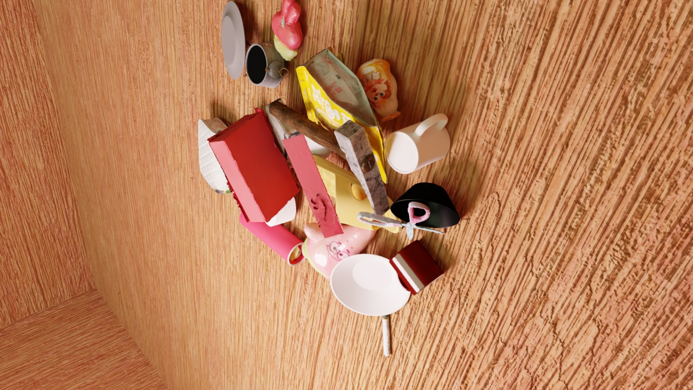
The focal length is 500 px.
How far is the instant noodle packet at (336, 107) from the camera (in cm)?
90.4
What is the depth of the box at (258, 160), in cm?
117.8
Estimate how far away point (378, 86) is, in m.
0.865
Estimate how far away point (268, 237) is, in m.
1.300
